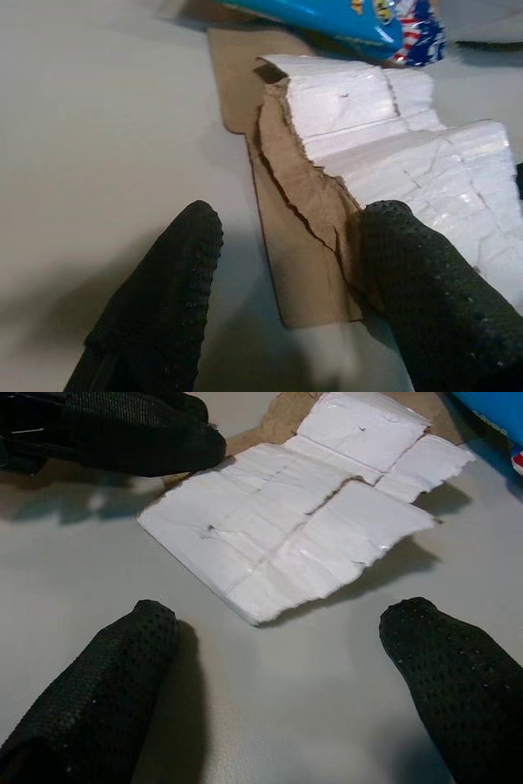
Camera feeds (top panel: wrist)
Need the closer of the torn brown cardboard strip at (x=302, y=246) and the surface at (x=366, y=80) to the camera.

the torn brown cardboard strip at (x=302, y=246)

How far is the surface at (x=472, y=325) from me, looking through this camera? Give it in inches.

2.3 in

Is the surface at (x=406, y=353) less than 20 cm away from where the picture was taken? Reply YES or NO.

YES

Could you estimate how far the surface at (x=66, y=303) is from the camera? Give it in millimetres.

87 mm

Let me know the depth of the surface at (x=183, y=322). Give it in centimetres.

6.9 cm

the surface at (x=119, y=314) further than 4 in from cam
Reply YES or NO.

NO

